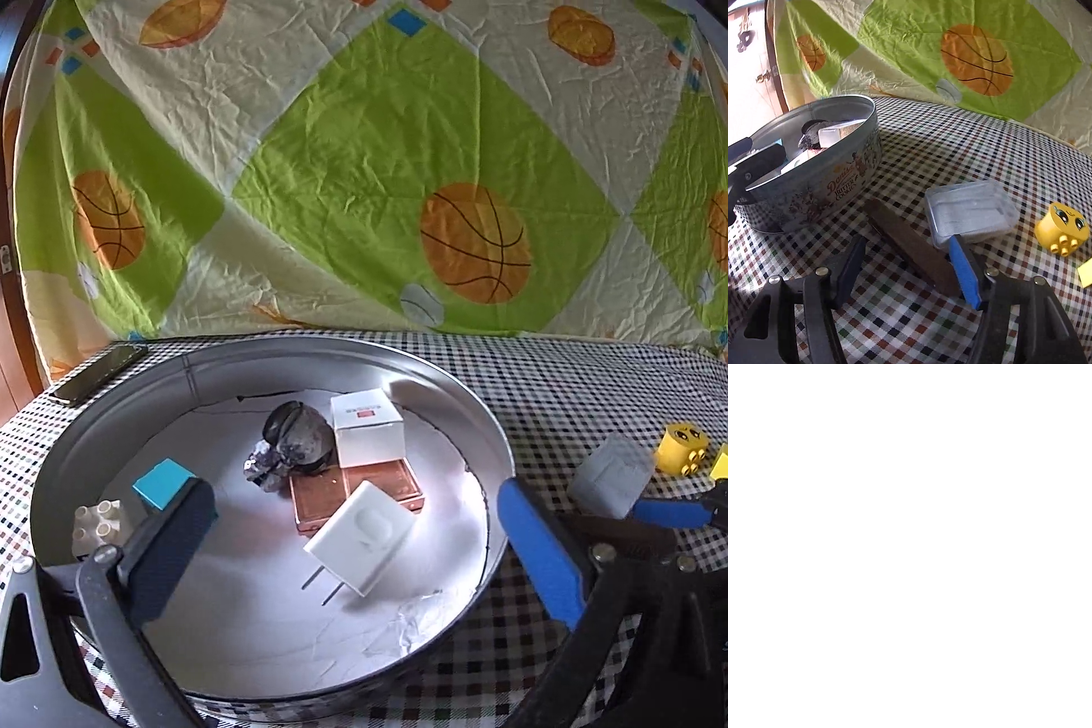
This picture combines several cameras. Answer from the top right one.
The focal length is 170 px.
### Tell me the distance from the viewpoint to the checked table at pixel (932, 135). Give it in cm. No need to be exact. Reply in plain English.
The camera is 28 cm from the checked table at pixel (932, 135).

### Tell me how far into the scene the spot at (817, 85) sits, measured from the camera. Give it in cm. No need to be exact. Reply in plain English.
Depth: 47 cm.

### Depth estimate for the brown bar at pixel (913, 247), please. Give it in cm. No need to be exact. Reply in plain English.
12 cm or so.

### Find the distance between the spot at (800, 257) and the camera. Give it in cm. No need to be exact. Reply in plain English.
Maybe 12 cm.

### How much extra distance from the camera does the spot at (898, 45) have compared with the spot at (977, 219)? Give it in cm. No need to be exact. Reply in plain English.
18 cm, approximately.

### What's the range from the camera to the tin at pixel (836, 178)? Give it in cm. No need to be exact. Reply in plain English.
The depth is 15 cm.

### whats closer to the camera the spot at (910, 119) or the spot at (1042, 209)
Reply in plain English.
Should be the spot at (1042, 209).

